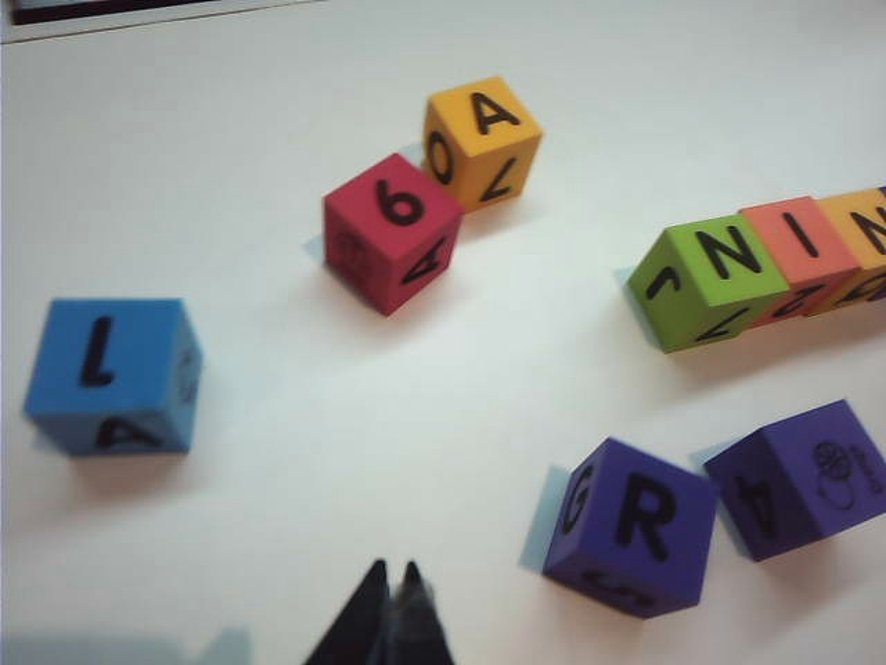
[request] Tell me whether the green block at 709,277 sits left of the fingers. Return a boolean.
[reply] false
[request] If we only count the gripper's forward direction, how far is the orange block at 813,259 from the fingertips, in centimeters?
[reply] 25.2 cm ahead.
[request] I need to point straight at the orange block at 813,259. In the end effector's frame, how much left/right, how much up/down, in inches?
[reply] You'd move 7.8 in right and 2.0 in down.
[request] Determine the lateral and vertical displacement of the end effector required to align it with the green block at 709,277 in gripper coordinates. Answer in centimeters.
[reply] It's 13.6 cm right and 5.1 cm down.
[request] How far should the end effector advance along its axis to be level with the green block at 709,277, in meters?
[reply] 0.231 m or so.
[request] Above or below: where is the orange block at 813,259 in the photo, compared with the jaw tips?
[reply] In the photo, the orange block at 813,259 is above the jaw tips.
